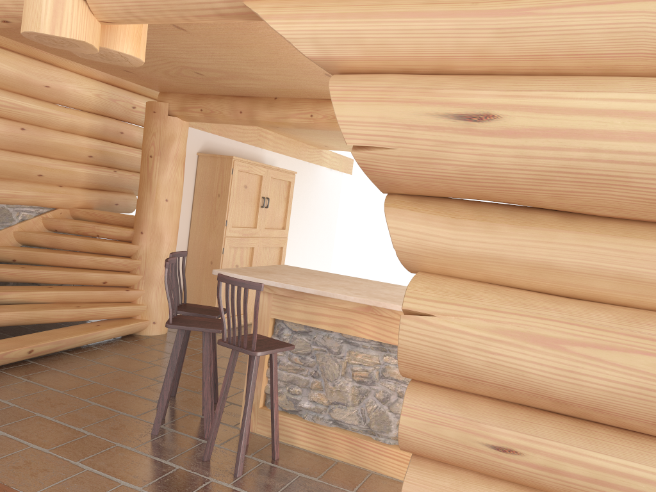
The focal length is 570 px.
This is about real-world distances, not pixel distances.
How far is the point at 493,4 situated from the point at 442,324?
1259 millimetres

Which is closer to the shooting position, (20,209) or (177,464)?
(177,464)

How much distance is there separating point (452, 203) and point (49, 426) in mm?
3498

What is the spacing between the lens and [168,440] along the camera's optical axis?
4222 mm

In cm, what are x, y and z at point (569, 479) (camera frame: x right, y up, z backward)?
(87, -85, -206)

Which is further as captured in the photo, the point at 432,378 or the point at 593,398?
the point at 432,378

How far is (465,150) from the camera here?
2.16m

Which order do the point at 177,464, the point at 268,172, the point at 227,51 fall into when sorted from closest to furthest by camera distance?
1. the point at 177,464
2. the point at 227,51
3. the point at 268,172

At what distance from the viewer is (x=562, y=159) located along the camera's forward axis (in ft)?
6.62

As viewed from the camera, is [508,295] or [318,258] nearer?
[508,295]

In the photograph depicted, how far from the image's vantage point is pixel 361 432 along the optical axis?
4248mm

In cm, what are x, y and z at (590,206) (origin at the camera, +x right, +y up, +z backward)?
(98, 15, -212)

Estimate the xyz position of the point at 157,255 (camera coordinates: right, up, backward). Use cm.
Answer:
(-214, -13, -716)

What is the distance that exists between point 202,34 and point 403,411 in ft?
10.7

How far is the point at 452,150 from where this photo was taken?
7.16 ft

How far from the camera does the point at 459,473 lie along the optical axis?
90.3 inches

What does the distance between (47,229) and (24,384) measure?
2.91m

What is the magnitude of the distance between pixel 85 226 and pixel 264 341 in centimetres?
420

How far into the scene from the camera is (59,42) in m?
3.24

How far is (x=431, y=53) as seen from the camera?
234 cm

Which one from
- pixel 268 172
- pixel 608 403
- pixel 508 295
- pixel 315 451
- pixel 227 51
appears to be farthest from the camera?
pixel 268 172

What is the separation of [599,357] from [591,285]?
0.92 ft

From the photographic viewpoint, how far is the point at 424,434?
2.28m
